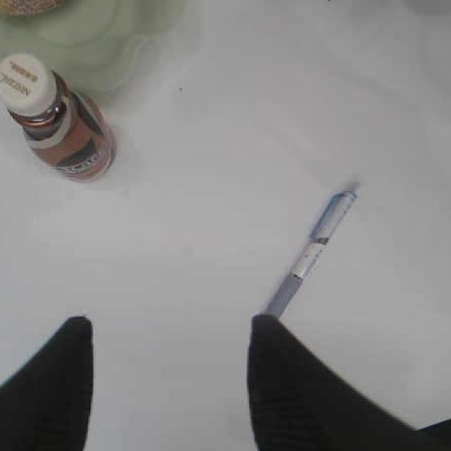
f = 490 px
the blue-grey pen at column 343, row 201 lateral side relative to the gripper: right
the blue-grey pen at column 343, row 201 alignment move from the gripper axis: 14.6 centimetres to the right and 5.6 centimetres down
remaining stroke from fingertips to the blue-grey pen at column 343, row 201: 28.5 centimetres
